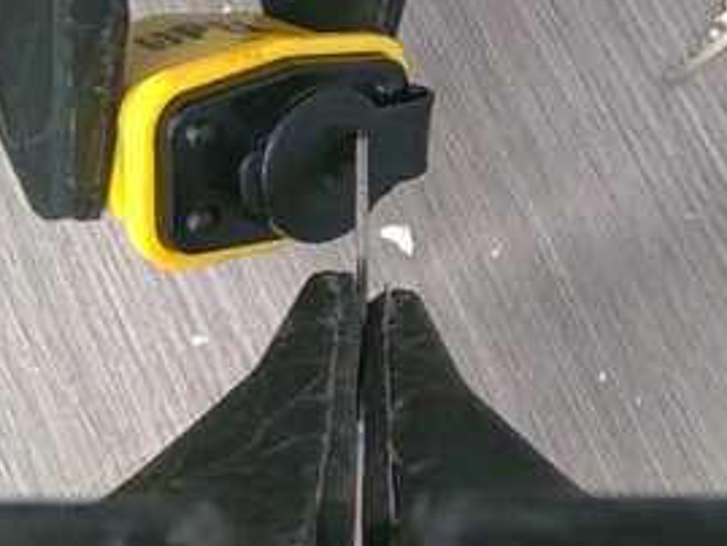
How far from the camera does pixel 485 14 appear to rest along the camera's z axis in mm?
332

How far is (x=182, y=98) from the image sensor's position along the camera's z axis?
0.15 metres

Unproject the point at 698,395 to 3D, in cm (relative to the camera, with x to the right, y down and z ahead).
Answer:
(9.3, 3.4, 32.5)

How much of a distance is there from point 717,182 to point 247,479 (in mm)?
266

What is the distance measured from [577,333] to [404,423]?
23.7 cm

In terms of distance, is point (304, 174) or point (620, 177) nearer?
point (304, 174)

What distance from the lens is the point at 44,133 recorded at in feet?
0.52

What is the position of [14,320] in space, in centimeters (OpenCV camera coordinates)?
(-9.9, 1.3, 33.8)

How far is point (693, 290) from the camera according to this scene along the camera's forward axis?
32.6 cm

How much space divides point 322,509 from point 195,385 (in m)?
0.26

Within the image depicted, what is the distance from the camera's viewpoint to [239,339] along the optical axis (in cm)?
33.3

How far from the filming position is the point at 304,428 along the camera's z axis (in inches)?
3.81

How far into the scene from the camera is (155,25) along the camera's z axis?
18.3 centimetres

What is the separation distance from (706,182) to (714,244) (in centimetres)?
1.8

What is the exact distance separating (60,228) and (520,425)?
0.14 metres

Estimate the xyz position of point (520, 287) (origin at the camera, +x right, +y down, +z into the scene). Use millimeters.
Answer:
(44, 4, 329)

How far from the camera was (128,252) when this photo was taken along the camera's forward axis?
1.104 ft

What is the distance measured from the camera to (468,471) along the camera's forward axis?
8.9 cm

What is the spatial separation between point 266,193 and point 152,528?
0.12m
